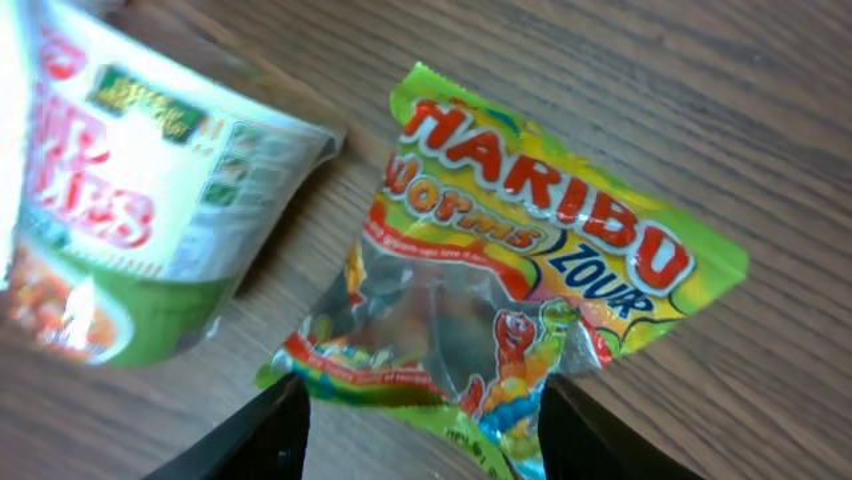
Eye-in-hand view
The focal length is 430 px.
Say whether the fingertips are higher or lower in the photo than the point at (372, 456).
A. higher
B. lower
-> A
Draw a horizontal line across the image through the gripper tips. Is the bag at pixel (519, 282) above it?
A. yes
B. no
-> A
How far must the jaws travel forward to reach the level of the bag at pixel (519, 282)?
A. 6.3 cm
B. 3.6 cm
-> A
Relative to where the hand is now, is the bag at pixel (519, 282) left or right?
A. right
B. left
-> A
